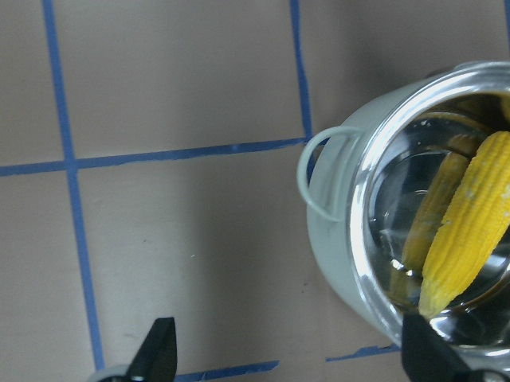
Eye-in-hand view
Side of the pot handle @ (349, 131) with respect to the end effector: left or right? right
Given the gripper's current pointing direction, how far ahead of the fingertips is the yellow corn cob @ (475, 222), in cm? approx. 16.1 centimeters
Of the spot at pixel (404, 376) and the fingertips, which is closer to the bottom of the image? the spot at pixel (404, 376)
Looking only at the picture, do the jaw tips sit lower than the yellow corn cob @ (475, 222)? yes
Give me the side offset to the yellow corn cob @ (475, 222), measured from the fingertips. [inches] 6.8 inches right
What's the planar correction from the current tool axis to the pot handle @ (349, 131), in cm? 5.4 centimeters right / 8.9 centimeters up
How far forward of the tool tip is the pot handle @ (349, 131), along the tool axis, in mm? approx. 120 millimeters
